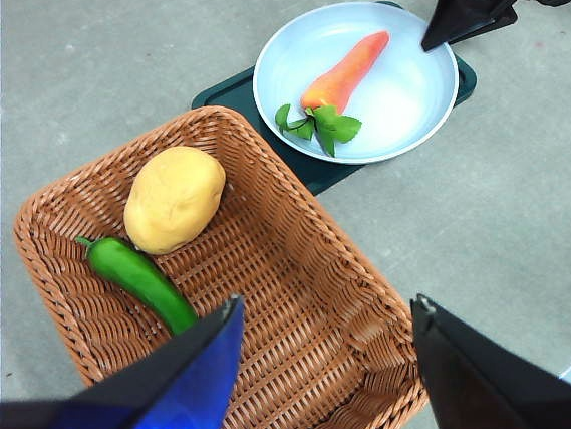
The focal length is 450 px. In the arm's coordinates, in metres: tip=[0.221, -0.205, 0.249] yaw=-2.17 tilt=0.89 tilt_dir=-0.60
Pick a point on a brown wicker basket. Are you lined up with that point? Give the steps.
Brown wicker basket: pixel (328, 384)
Spot straight below the gripper: (331, 416)
Error right in the image ≈ -0.002 m
Error up in the image ≈ 0.023 m
Image right, in the arm's axes = (cos(yaw), sin(yaw)) = (cos(-2.17), sin(-2.17)) = (-0.564, -0.826)
Image up, in the arm's axes = (-sin(yaw), cos(yaw)) = (0.826, -0.564)
Move = error right × image right + error up × image up = -0.002 × (-0.564, -0.826) + 0.023 × (0.826, -0.564) = (0.020, -0.011) m
Target = tip + move = (0.221, -0.205) + (0.020, -0.011) = (0.241, -0.216) m
Distance to move = √(0.020² + (-0.011)²) = 0.023 m
Lined up (within 0.02 m)? 0.023 ≥ 0.02, so no
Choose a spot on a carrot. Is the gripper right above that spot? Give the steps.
Carrot: pixel (331, 89)
Spot straight below the gripper: (331, 416)
Error right in the image ≈ 0.003 m
Error up in the image ≈ 0.279 m
Image right, in the arm's axes = (cos(yaw), sin(yaw)) = (cos(-2.17), sin(-2.17)) = (-0.564, -0.826)
Image up, in the arm's axes = (-sin(yaw), cos(yaw)) = (0.826, -0.564)
Move = error right × image right + error up × image up = 0.003 × (-0.564, -0.826) + 0.279 × (0.826, -0.564) = (0.229, -0.160) m
Target = tip + move = (0.221, -0.205) + (0.229, -0.160) = (0.450, -0.365) m
Distance to move = √(0.229² + (-0.160)²) = 0.279 m
Lined up (within 0.02 m)? 0.279 ≥ 0.02, so no
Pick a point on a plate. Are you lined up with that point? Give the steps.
Plate: pixel (404, 97)
Spot straight below the gripper: (331, 416)
Error right in the image ≈ 0.079 m
Error up in the image ≈ 0.307 m
Image right, in the arm's axes = (cos(yaw), sin(yaw)) = (cos(-2.17), sin(-2.17)) = (-0.564, -0.826)
Image up, in the arm's axes = (-sin(yaw), cos(yaw)) = (0.826, -0.564)
Move = error right × image right + error up × image up = 0.079 × (-0.564, -0.826) + 0.307 × (0.826, -0.564) = (0.209, -0.238) m
Target = tip + move = (0.221, -0.205) + (0.209, -0.238) = (0.430, -0.443) m
Distance to move = √(0.209² + (-0.238)²) = 0.317 m
Lined up (within 0.02 m)? 0.317 ≥ 0.02, so no
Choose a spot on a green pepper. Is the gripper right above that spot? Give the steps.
Green pepper: pixel (114, 260)
Spot straight below the gripper: (331, 416)
Error right in the image ≈ -0.163 m
Error up in the image ≈ 0.106 m
Image right, in the arm's axes = (cos(yaw), sin(yaw)) = (cos(-2.17), sin(-2.17)) = (-0.564, -0.826)
Image up, in the arm's axes = (-sin(yaw), cos(yaw)) = (0.826, -0.564)
Move = error right × image right + error up × image up = -0.163 × (-0.564, -0.826) + 0.106 × (0.826, -0.564) = (0.179, 0.075) m
Target = tip + move = (0.221, -0.205) + (0.179, 0.075) = (0.400, -0.130) m
Distance to move = √(0.179² + 0.075²) = 0.194 m
Lined up (within 0.02 m)? 0.194 ≥ 0.02, so no
